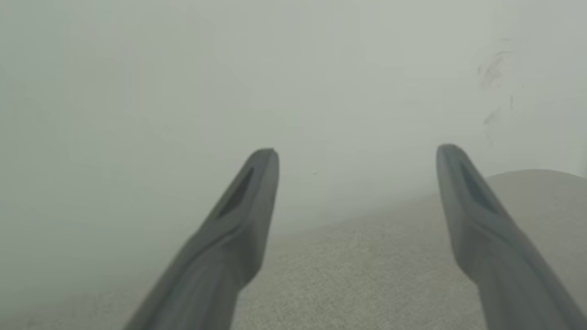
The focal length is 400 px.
Could you estimate how far the spot at pixel column 474, row 251 is from the camera, in centimetres? Reply in plain English.
From where the picture was taken, the spot at pixel column 474, row 251 is about 7.6 centimetres away.
i need the depth for the spot at pixel column 460, row 123
Answer in centimetres. Reply in plain English.
Looking through the camera, the spot at pixel column 460, row 123 is about 66.2 centimetres away.
Give an estimate of the distance between the spot at pixel column 162, row 33 and the spot at pixel column 177, row 195. Answer in centimetres. Reply in plain English.
The distance separating the spot at pixel column 162, row 33 and the spot at pixel column 177, row 195 is roughly 18.4 centimetres.
Along the viewing direction, how far away is the spot at pixel column 96, row 259, in centimetres? Reply in plain English.
Measured from the camera, the spot at pixel column 96, row 259 is 49.3 centimetres away.
